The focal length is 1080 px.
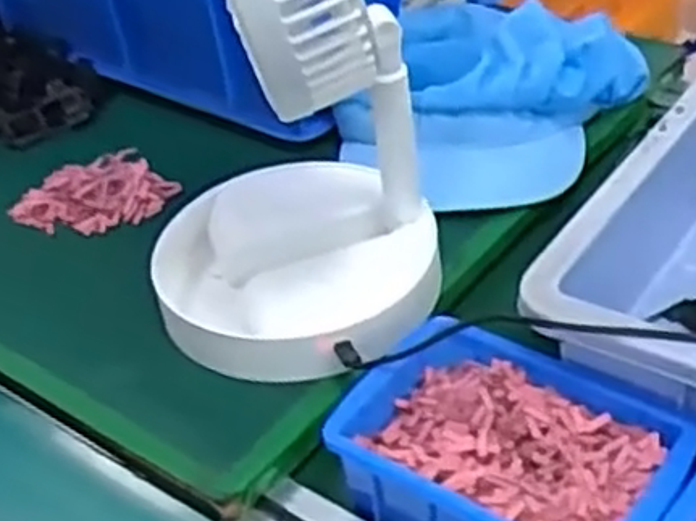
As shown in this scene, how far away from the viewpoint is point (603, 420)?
497 millimetres

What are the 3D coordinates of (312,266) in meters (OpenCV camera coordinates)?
(-0.019, 0.003, 0.581)

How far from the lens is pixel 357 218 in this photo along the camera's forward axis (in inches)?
24.38

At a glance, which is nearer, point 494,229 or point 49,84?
point 494,229

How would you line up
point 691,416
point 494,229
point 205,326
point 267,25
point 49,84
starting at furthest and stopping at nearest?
point 49,84, point 494,229, point 205,326, point 691,416, point 267,25

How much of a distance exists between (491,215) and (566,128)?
9.6cm

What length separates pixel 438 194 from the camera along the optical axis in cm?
60.5

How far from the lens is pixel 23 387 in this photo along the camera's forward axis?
0.581 m

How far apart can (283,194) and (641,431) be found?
0.892 ft

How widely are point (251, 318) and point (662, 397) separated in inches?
8.28

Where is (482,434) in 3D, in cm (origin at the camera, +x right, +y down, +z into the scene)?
(6.2, 8.0, 50.0)

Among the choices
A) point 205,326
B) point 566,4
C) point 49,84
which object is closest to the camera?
point 205,326

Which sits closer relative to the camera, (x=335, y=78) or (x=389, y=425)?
(x=335, y=78)

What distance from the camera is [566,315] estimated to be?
48.8 cm

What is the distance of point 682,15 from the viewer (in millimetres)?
1543

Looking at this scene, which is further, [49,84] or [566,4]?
[566,4]

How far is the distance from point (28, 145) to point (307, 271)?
0.263m

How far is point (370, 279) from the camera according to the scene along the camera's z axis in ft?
1.871

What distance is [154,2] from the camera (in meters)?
0.741

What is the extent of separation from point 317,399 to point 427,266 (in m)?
0.093

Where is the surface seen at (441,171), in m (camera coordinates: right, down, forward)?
(0.053, -0.050, 0.605)

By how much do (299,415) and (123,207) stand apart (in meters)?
0.211

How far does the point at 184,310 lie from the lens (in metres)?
0.587
